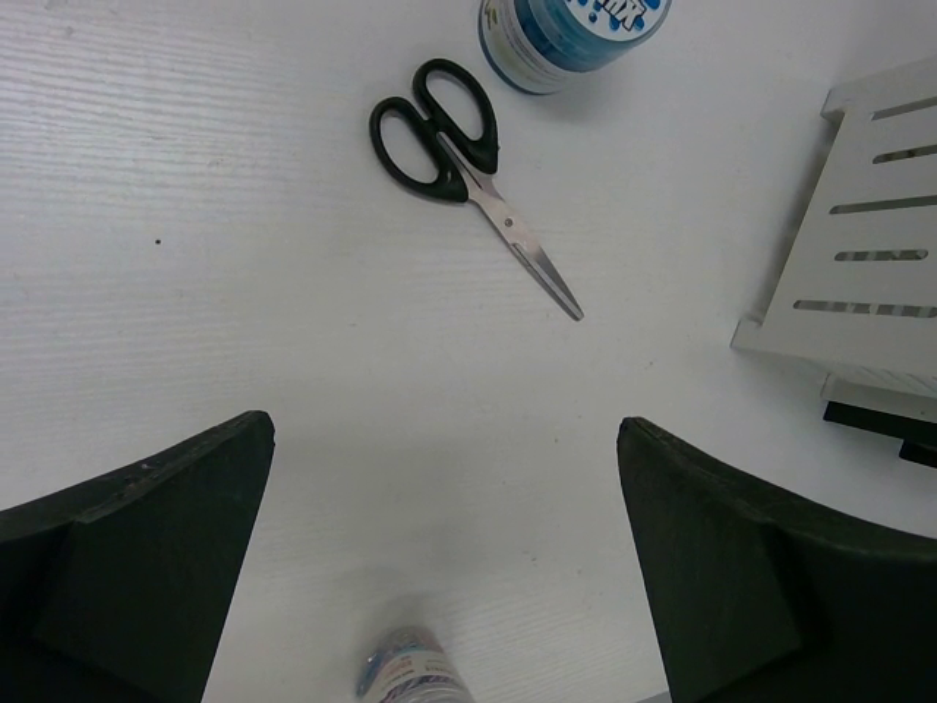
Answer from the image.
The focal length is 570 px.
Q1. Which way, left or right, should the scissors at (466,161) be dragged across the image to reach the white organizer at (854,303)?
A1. right

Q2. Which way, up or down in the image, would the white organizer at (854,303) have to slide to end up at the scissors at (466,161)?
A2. up

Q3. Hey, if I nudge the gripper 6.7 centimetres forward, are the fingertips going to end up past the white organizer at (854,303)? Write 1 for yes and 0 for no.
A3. 0

